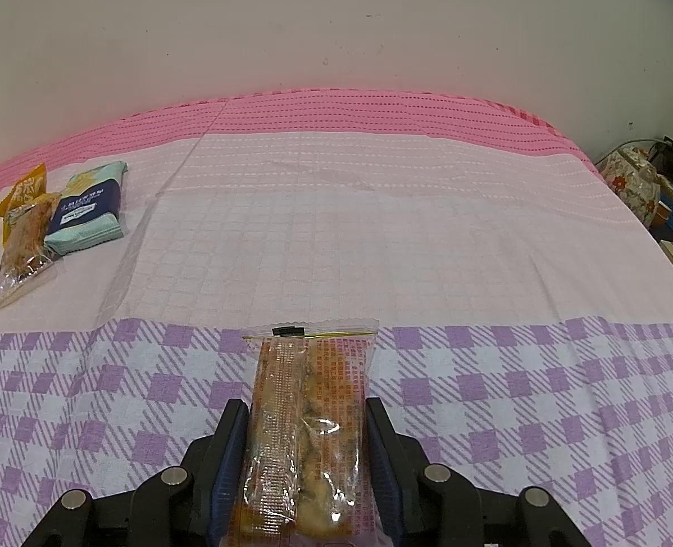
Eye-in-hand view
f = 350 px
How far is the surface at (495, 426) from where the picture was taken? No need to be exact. Somewhere near 0.12 m.
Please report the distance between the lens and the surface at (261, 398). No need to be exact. I'd say 0.11 m.
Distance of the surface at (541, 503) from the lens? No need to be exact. It's roughly 0.06 m from the lens.
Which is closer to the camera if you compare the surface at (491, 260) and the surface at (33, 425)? The surface at (33, 425), it seems.
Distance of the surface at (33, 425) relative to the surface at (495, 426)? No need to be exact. Looks like 0.20 m.
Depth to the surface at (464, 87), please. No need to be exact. I'd say 0.45 m.
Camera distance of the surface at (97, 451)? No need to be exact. It's roughly 0.09 m from the lens.
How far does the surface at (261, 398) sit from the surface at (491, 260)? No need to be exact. I get 0.16 m.
